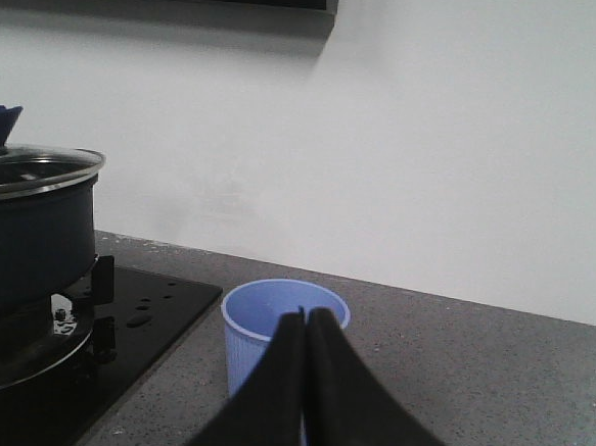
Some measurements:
Identify whichever of pixel x=480, y=374 and pixel x=503, y=325 lies farther from the camera. Answer: Pixel x=503, y=325.
Distance from camera to pixel x=500, y=128: does it exceed 27 cm? (Y/N) Answer: Y.
Along the viewing direction, how far away is pixel x=584, y=72? Answer: Somewhere near 48.0 cm.
Estimate the distance from the camera to pixel x=232, y=37. Answer: Around 56.4 cm.
Could you estimate how far pixel x=515, y=193 is from the camera? Answer: Maybe 53.3 cm.
How far off is pixel x=487, y=186 from whoever took this picture? Answer: About 53.8 cm from the camera.
